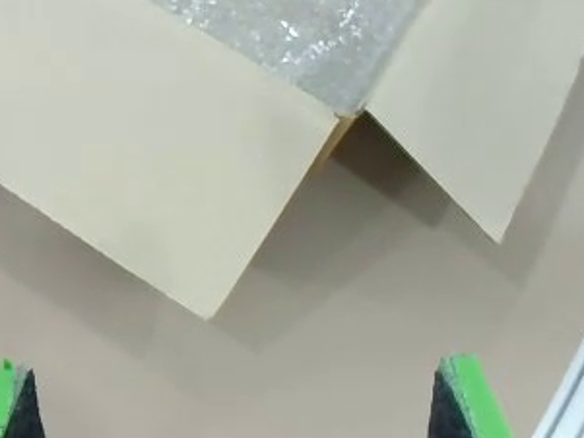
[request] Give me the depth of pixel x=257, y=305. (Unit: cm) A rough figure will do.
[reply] It's roughly 42 centimetres from the lens.
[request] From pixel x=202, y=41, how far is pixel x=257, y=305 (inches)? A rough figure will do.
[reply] 6 inches or so.
